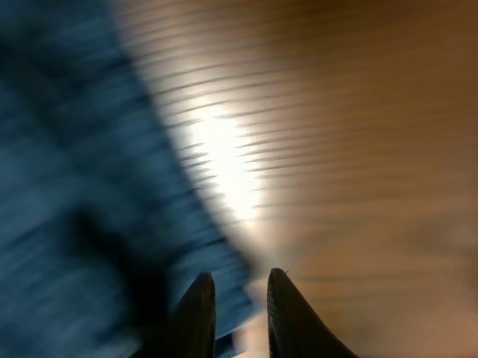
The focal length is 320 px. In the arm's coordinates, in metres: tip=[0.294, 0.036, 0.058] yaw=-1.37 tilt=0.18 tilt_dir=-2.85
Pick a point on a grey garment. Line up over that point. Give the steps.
Grey garment: pixel (70, 225)
Spot straight below the gripper: (237, 162)
Offset right in the picture: about -0.092 m
Offset up in the picture: about -0.040 m
Picture right, in the arm's axes = (cos(yaw), sin(yaw)) = (cos(-1.37), sin(-1.37)) = (0.199, -0.980)
Picture up, in the arm's axes = (-sin(yaw), cos(yaw)) = (0.980, 0.199)
Move = offset right * picture right + offset up * picture up = -0.092 * (0.199, -0.980) + (-0.040) * (0.980, 0.199) = (-0.058, 0.082) m
Target = tip + move = (0.294, 0.036) + (-0.058, 0.082) = (0.236, 0.118) m
Distance to move = sqrt((-0.058)^2 + 0.082^2) = 0.100 m
Already lined up (within 0.02 m)? 0.100 >= 0.02, so no
